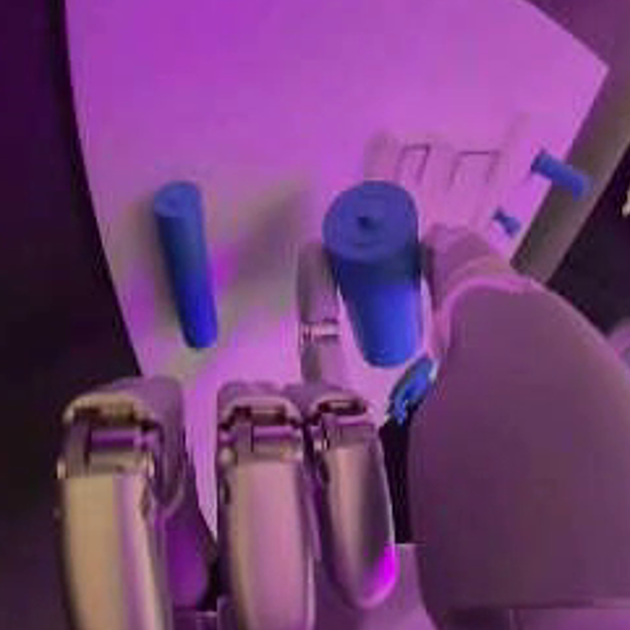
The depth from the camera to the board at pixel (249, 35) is 87 millimetres.
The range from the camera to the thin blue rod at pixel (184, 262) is 101 millimetres.
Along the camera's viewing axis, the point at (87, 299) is 105 millimetres out.
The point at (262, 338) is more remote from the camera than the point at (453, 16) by 53 millimetres.
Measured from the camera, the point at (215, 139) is 101 millimetres away.
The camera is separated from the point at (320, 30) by 97 millimetres.
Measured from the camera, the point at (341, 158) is 134 millimetres away.
